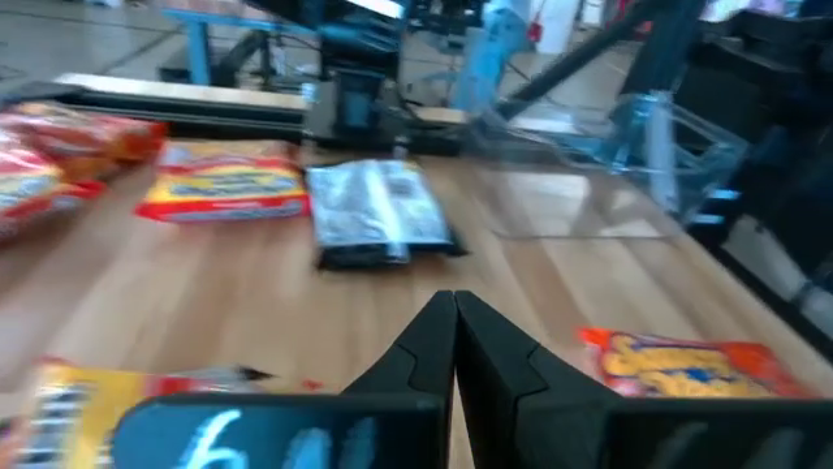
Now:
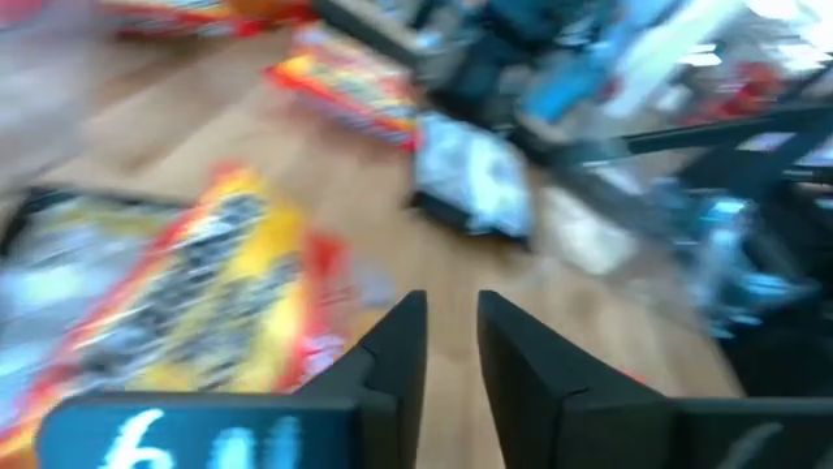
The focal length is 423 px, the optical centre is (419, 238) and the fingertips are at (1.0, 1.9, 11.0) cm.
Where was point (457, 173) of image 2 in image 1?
[356, 213]
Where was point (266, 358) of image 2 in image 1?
out of view
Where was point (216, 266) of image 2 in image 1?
out of view
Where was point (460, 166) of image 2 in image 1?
[358, 204]
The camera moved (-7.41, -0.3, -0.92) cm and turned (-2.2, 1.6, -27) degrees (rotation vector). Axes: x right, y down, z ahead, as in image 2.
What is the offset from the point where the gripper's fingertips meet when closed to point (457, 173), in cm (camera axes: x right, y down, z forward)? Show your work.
Same point in image 1: (356, 213)
Lens distortion: small
Without the rotation = (356, 213) rotated by (2.2, -1.6, 27) degrees = (366, 168)
Disparity in x = 366 - 457 = -91 px
Pixels from centre = 366 - 419 = -53 px
Depth = (focal length × move right - pixels from centre × move ahead) / disparity = (423 × (-7.41) - (-53) × (-0.92)) / (-91) = (-3134.43 - 48.76) / (-91) = -3183.19 / (-91) = 35.0 cm
Right of the camera = (x - centre x) × depth / focal length = (457 - 419) × 35.0 / 423 = 3.1 cm
Down from the camera = (y - centre y) × depth / focal length = (173 - 238) × 35.0 / 423 = -5.4 cm
Offset = (right, down, depth) - fingertips = (3.1, -5.4, 35.0) - (1.0, 1.9, 11.0) = (2.1, -7.3, 24.0) cm
Between the fingers? no
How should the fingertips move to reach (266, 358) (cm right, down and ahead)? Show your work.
Same point in image 1: out of view, so can't triangulate
Estimated depth ≈ 12.4 cm
Right of the camera = (x - centre x) × depth / focal length = (266 - 419) × 12.4 / 423 = -4.5 cm
Down from the camera = (y - centre y) × depth / focal length = (358 - 238) × 12.4 / 423 = 3.5 cm
Offset = (right, down, depth) - fingertips = (-4.5, 3.5, 12.4) - (1.0, 1.9, 11.0) = (-5.5, 1.6, 1.4) cm
Between the fingers? no
